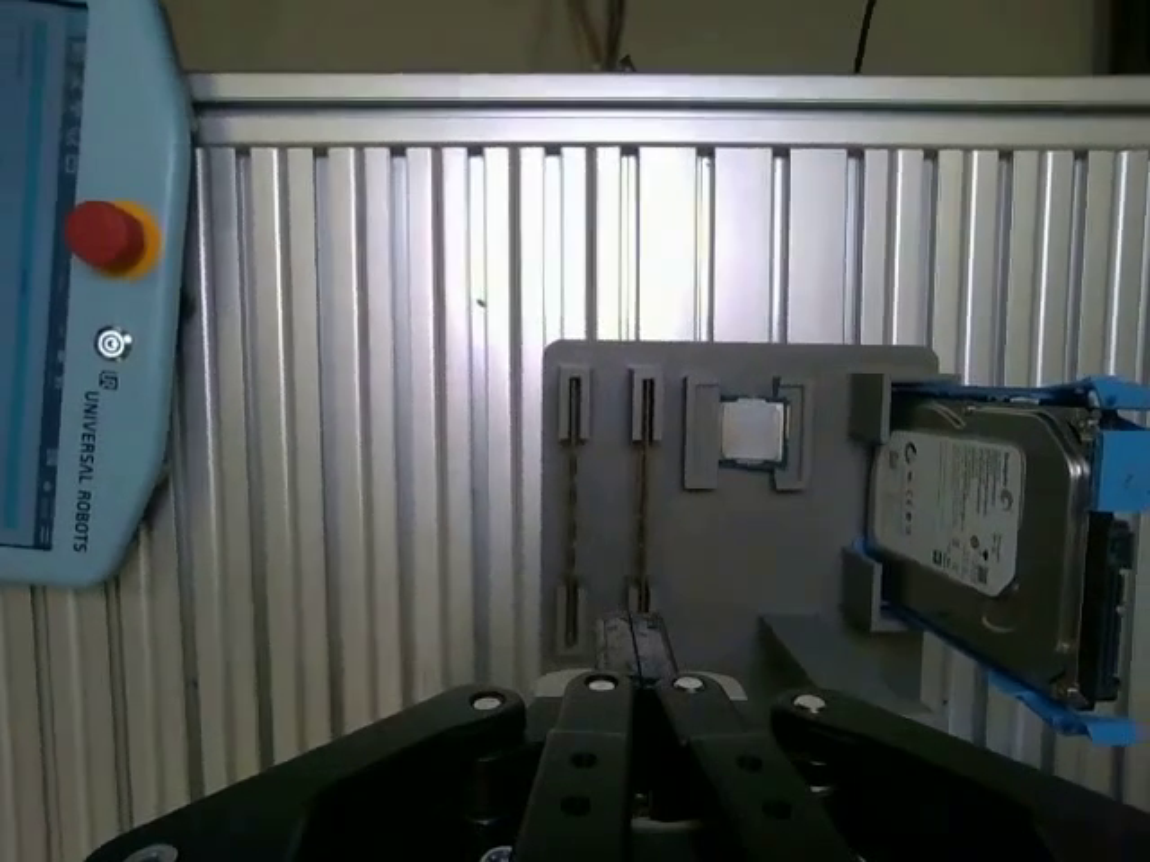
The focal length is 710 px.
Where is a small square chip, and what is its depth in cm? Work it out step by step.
Location: (750, 428)
Edges: (753, 397), (753, 466)
Size in the image = 466 - 397 = 69 px
True size ≈ 3.5 cm
Depth = focal length × true size / size in the image = 710 × 3.5 / 69 = 36.0 cm
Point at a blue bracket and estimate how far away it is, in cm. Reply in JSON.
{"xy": [1123, 471], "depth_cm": 22.1}
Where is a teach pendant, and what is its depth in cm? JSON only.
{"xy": [81, 304], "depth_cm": 33.4}
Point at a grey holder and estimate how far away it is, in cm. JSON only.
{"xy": [721, 577], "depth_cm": 37.5}
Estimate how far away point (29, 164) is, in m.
0.330
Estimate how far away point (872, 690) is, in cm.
28.8
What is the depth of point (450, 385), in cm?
37.3
